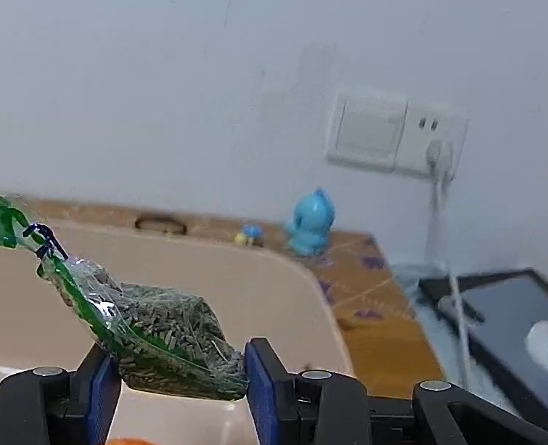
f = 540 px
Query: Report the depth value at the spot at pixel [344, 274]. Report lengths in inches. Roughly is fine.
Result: Estimated at 23 in.
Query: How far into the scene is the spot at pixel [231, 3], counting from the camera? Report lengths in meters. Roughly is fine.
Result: Around 0.58 m.
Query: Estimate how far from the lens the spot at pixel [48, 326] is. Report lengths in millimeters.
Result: 338 mm, roughly.
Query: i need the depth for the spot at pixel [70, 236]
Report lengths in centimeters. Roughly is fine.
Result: I'd estimate 32 cm.
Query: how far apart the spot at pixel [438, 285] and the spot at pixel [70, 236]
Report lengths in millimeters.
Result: I get 507 mm.
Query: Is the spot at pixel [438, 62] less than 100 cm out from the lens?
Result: Yes.
